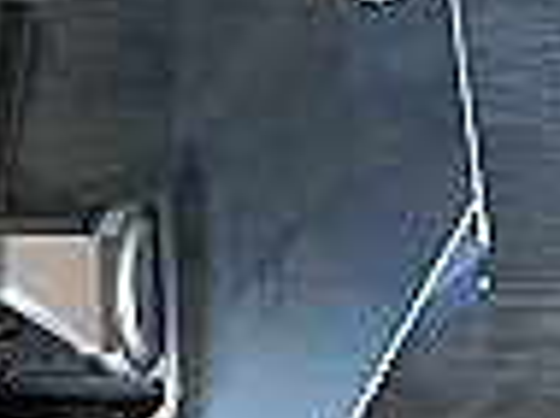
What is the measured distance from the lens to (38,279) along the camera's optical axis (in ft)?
0.858

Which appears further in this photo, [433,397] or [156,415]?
[433,397]

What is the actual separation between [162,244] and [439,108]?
0.767 feet

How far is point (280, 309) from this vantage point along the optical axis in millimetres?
394

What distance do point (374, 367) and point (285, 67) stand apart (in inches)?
9.64

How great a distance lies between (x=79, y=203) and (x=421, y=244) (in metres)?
0.297

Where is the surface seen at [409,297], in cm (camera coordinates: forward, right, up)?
(38.4, 9.2, -6.4)

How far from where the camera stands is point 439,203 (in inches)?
15.50

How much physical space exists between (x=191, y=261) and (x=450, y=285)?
0.650 feet

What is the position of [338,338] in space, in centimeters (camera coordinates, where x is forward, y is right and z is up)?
(38.4, 4.2, -9.5)

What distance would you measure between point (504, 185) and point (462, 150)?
11.89 inches

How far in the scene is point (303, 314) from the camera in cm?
39.1

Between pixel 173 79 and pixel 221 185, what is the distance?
13.0 centimetres

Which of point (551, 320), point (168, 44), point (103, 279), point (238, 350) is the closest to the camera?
point (103, 279)

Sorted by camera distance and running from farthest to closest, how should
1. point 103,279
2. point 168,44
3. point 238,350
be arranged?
1. point 168,44
2. point 238,350
3. point 103,279

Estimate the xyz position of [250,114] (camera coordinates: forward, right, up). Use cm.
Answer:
(42.7, -2.5, 7.8)

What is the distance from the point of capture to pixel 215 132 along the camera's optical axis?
428 mm

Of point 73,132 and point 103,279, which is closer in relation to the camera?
point 103,279

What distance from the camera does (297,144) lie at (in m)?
0.416

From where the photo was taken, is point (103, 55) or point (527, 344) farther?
point (527, 344)

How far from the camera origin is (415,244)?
0.390 metres

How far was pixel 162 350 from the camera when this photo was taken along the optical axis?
14.95 inches

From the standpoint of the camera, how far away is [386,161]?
40.4 cm
